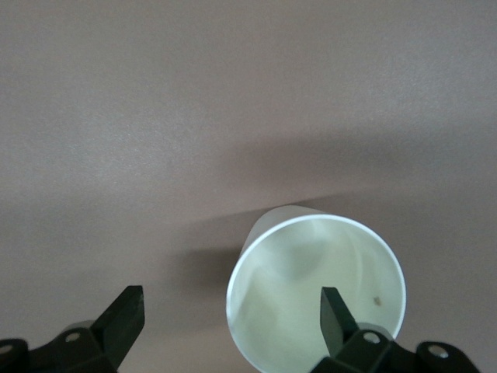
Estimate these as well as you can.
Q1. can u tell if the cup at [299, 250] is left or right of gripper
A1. right

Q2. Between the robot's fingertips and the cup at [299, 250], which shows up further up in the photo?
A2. the cup at [299, 250]

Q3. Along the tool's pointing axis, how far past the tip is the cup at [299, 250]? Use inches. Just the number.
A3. 1.8

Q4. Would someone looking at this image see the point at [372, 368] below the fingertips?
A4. yes

